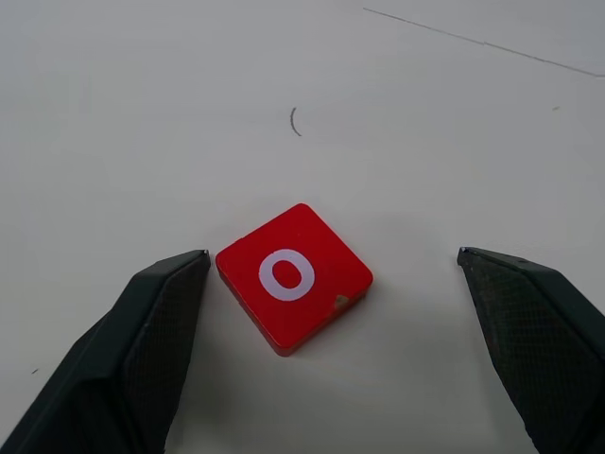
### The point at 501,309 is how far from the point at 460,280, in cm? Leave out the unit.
2.3

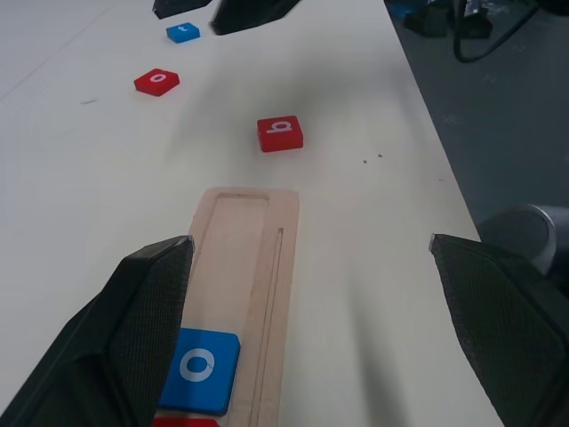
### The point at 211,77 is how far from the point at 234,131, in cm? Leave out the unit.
10.1

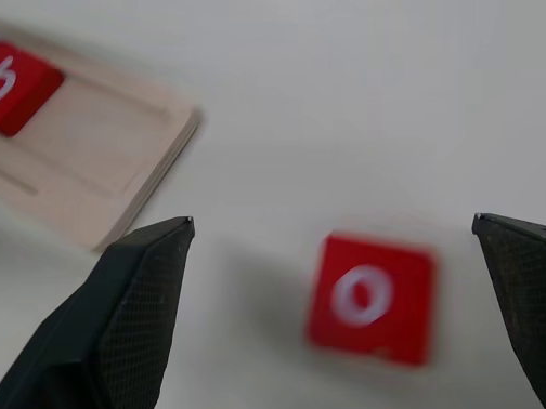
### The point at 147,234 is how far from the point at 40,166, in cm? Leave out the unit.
8.6

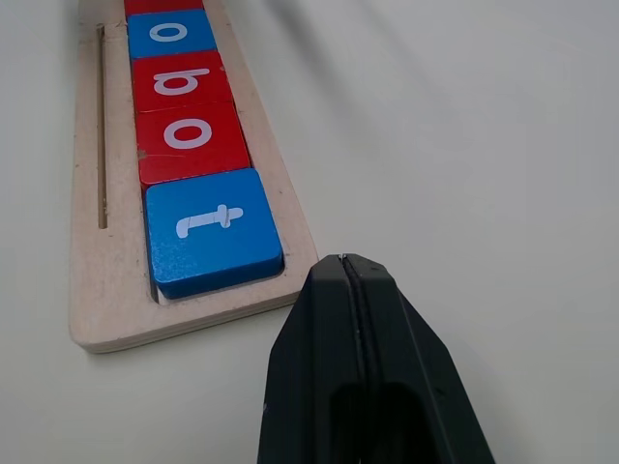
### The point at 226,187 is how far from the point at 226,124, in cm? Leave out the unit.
2.8

